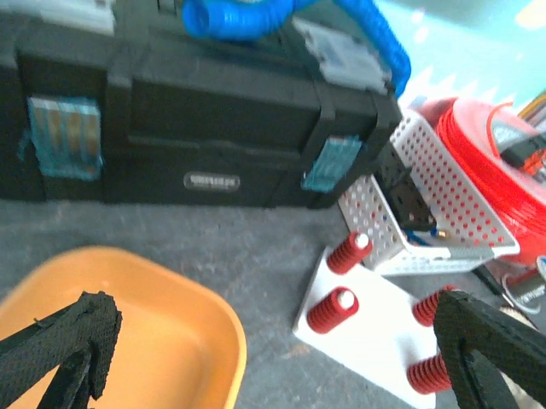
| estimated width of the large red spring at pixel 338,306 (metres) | 0.029 |
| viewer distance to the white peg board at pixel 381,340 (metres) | 0.369 |
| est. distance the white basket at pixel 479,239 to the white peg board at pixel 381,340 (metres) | 0.245 |
